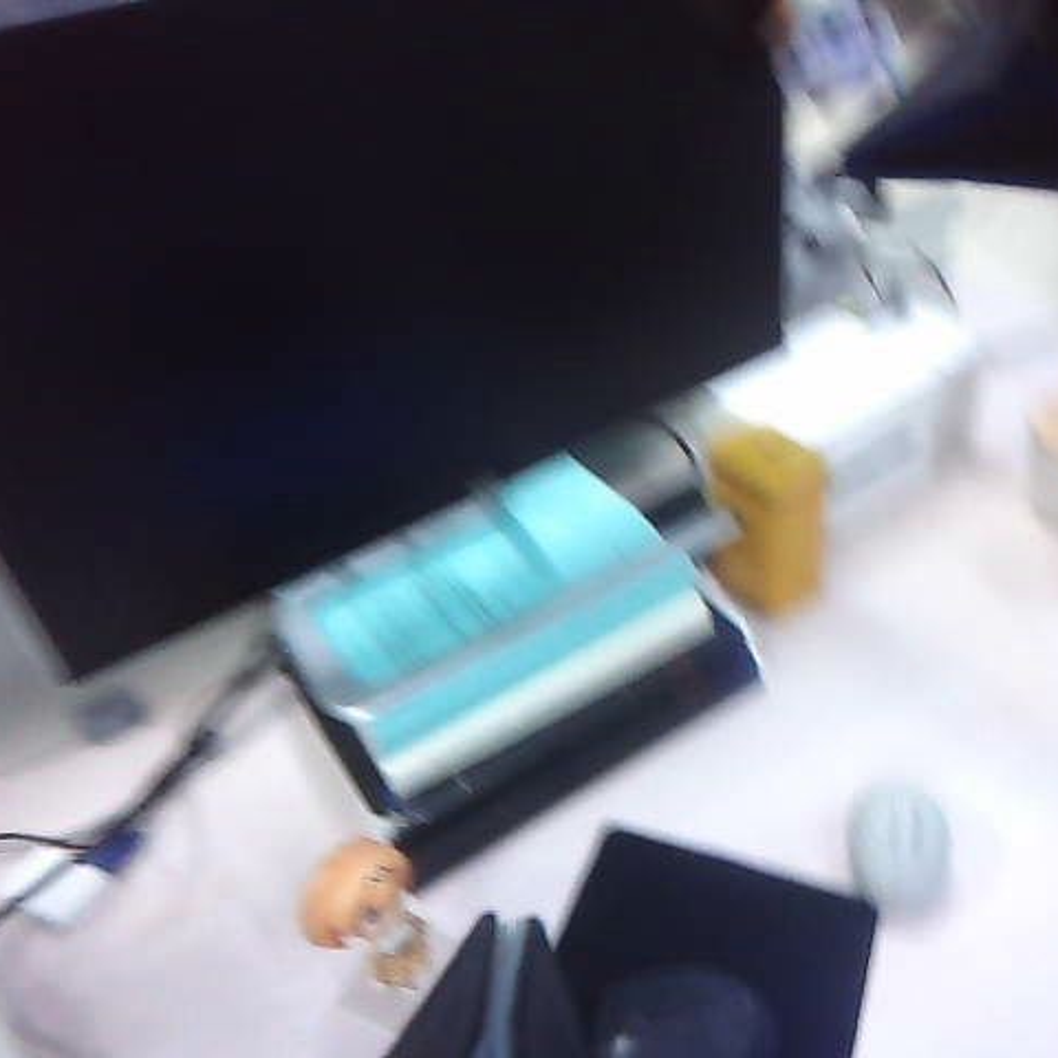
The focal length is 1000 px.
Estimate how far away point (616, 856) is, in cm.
64.8
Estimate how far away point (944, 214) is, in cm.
107.5
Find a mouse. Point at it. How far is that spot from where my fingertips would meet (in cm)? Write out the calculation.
Where the fingertips would meet: at (509, 932), depth ≈ 9.5 cm
Mouse: at (900, 836), depth ≈ 58.8 cm
Forward = object depth - fingertip depth = 58.8 - 9.5 = 49.3 cm
Right of the fingertips ≈ 18.1 cm
Down from the fingertips ≈ 14.1 cm
Total distance = √(forward² + right² + down²) = √(49.3² + 18.1² + 14.1²) = 54.4 cm
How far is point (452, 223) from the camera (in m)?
0.543
